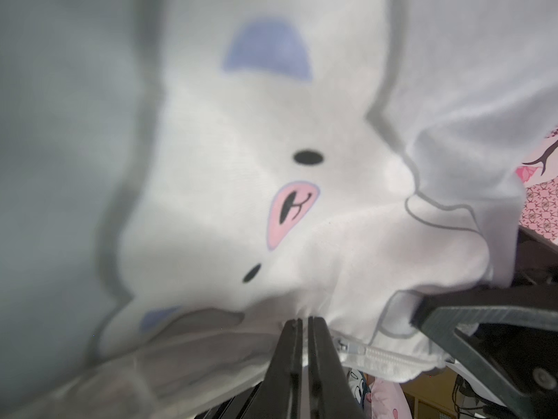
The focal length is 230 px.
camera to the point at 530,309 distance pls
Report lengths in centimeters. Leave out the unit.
8.1
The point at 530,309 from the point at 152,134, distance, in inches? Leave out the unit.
5.3
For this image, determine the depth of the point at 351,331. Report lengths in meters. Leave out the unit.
0.108
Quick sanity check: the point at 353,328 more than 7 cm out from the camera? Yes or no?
Yes.
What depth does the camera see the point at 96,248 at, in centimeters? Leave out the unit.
5.0
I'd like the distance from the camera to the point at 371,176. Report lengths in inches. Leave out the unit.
2.8
